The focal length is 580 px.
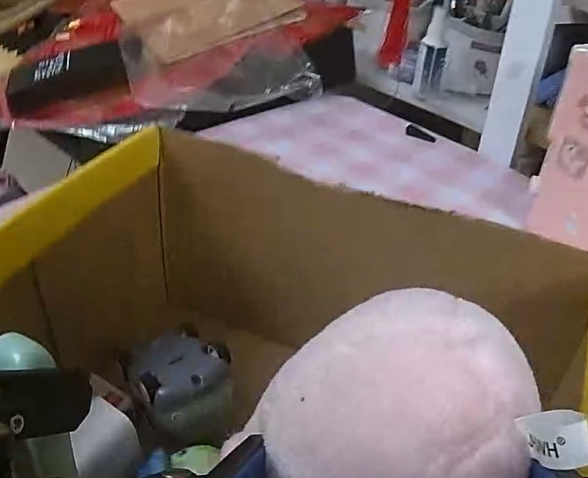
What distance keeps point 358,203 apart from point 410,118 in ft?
1.47

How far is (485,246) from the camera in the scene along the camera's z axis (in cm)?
25.4

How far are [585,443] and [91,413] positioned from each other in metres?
0.21

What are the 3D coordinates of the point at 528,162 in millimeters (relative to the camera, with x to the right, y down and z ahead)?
(249, -87, 590)

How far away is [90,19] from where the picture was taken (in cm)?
77.4

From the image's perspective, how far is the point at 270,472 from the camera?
5.00 inches

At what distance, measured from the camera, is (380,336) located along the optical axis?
0.13m

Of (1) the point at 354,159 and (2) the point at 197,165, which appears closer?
(2) the point at 197,165

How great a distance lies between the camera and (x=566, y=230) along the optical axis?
43.5cm

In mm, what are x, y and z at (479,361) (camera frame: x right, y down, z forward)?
(41, 27, 122)

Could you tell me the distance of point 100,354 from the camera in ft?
1.03

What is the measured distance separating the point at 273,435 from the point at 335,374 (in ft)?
0.07

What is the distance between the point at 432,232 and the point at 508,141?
362 millimetres

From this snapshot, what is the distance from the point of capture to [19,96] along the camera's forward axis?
23.41 inches

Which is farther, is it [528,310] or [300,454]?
[528,310]

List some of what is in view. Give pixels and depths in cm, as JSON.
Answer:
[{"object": "round pink plush toy", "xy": [402, 439], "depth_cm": 11.5}]

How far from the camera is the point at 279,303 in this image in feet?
1.07

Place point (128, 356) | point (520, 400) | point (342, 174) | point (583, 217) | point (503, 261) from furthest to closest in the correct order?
point (342, 174)
point (583, 217)
point (128, 356)
point (503, 261)
point (520, 400)
